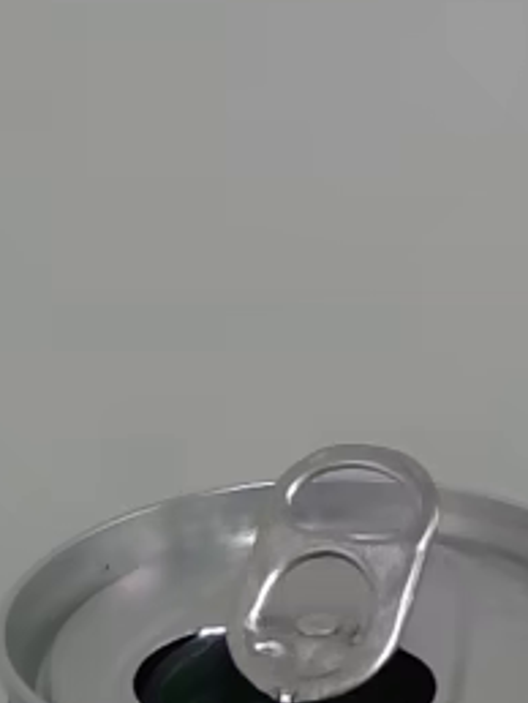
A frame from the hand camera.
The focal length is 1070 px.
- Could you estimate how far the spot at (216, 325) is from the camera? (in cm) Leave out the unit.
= 22.5
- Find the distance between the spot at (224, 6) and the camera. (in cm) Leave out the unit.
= 21.6
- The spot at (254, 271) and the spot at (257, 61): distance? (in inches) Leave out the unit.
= 1.6
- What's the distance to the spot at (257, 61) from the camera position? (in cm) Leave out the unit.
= 21.9
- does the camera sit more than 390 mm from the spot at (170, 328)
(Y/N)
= N.
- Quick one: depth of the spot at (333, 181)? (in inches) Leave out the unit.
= 9.0
